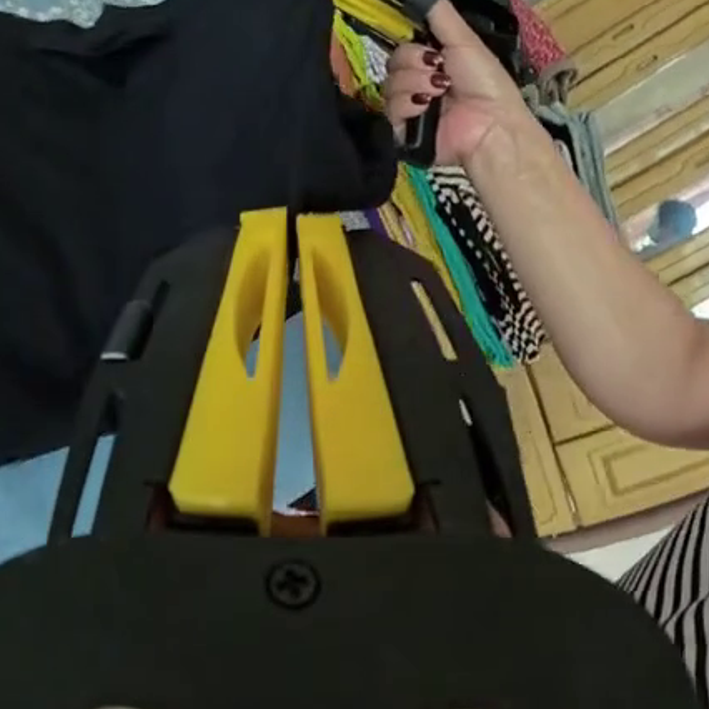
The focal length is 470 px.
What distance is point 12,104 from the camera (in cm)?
24.0

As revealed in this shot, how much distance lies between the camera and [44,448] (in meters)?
0.25

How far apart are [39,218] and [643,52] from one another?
1845 mm

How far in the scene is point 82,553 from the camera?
5.3cm

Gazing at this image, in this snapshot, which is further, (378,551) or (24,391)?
(24,391)

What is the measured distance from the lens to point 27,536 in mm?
230

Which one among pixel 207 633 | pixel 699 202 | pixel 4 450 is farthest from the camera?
pixel 699 202

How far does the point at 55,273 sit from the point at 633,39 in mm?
1861

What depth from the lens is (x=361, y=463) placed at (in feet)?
0.24

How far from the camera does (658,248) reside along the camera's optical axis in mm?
1462

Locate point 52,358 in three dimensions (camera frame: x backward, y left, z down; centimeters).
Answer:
(-25.1, 18.3, 1.1)

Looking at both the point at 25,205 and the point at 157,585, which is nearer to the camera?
the point at 157,585

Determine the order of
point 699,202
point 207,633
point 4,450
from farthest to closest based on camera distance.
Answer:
1. point 699,202
2. point 4,450
3. point 207,633

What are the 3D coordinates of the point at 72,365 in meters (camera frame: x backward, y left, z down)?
(-0.261, 0.174, 0.014)

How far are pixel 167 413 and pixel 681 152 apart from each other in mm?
1839

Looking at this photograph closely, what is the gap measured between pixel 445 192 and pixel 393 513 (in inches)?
27.08

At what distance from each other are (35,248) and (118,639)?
0.28m

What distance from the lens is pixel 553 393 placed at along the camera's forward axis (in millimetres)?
1782

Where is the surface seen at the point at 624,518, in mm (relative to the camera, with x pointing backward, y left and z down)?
(-1699, -1072, 698)

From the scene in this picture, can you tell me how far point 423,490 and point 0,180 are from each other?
12.38 inches

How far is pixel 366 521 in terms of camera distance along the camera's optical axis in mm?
71

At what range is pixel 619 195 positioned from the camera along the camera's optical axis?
1.47 meters
